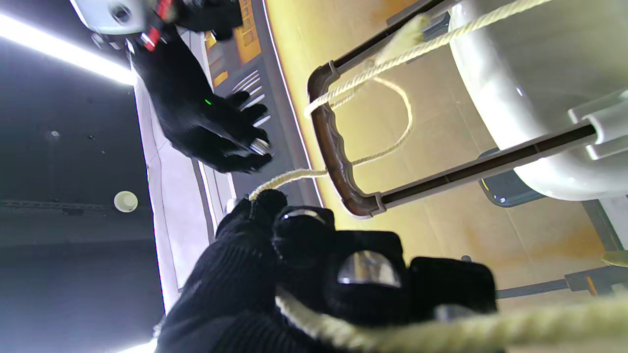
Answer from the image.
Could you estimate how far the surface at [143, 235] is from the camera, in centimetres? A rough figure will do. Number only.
188

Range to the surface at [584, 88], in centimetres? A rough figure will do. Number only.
15

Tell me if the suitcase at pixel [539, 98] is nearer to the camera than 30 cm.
yep

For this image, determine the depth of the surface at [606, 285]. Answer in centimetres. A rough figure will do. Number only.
34

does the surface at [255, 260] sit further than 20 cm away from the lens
nope

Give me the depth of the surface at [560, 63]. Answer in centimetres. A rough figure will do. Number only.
16

